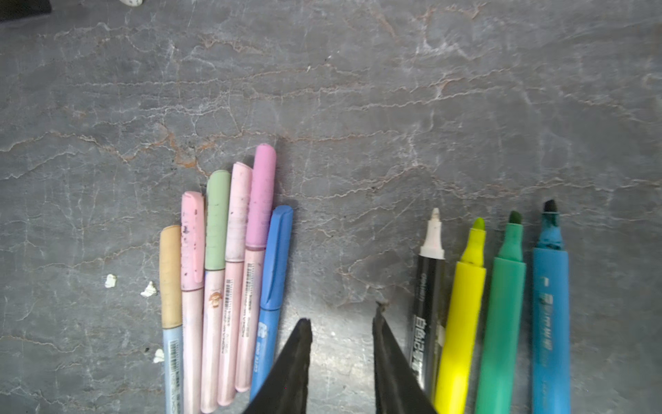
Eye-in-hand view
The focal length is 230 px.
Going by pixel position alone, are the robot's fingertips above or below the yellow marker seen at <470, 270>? In the camera image, the robot's fingertips are below the yellow marker seen at <470, 270>.
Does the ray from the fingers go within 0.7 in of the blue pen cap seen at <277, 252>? No
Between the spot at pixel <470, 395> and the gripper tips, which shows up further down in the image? The spot at pixel <470, 395> is further down in the image.
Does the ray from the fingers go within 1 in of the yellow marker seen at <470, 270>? No
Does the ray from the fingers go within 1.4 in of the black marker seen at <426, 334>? No
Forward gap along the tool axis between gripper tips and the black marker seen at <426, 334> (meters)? Looks like 0.021 m.
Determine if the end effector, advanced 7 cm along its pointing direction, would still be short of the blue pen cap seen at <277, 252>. No
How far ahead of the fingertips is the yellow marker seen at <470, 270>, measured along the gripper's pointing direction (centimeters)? Roughly 3.6 cm ahead of the tips.
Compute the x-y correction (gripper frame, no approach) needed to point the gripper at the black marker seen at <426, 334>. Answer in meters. It's 0.048 m right and 0.031 m down in the gripper's frame.
